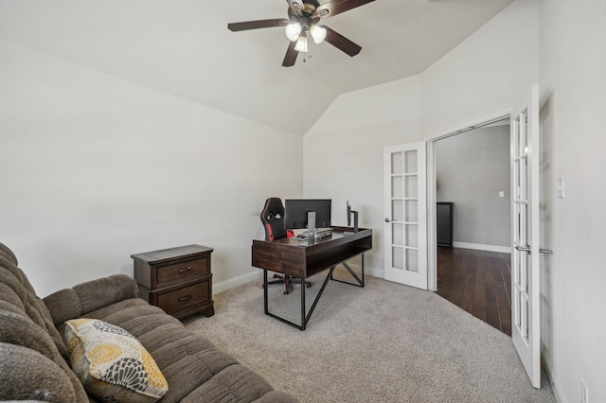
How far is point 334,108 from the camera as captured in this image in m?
4.52

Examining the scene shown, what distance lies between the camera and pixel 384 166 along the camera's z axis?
3881 millimetres

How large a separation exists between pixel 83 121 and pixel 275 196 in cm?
258

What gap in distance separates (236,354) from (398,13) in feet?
11.3

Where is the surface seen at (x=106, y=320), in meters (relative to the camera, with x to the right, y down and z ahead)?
(-1.27, 0.77, 1.63)

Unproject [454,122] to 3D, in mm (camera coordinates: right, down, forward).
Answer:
(1804, -944, 3029)

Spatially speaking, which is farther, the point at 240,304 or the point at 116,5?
the point at 240,304

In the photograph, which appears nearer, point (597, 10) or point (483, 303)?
point (597, 10)

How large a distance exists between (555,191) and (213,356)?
2.36 m

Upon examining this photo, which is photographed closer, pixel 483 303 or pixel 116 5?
pixel 116 5

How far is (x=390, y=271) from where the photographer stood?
385cm

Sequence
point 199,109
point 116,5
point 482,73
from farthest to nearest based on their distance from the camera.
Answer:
point 199,109 > point 482,73 > point 116,5

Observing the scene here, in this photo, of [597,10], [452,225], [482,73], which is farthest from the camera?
[452,225]

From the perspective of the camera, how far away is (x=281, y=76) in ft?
11.2

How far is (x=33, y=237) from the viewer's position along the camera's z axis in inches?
82.5

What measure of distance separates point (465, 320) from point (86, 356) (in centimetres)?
309

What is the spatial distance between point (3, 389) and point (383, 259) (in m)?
4.08

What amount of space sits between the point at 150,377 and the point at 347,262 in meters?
3.71

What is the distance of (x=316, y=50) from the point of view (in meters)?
3.04

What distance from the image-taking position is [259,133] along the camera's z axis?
13.3ft

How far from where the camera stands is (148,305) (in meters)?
1.95

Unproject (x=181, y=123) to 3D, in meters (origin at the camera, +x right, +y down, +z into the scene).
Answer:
(-1.47, -0.94, 3.06)

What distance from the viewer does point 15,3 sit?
1822 millimetres
